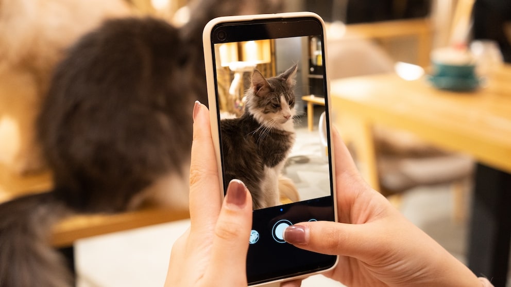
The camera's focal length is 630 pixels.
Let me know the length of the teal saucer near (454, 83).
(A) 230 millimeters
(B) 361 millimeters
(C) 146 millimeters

C

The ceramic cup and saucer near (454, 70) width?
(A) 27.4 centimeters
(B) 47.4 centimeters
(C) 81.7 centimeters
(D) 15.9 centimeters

D

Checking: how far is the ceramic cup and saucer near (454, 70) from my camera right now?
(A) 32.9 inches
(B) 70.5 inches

B

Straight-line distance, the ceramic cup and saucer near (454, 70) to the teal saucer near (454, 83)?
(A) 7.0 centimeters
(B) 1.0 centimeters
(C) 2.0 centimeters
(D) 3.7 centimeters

D

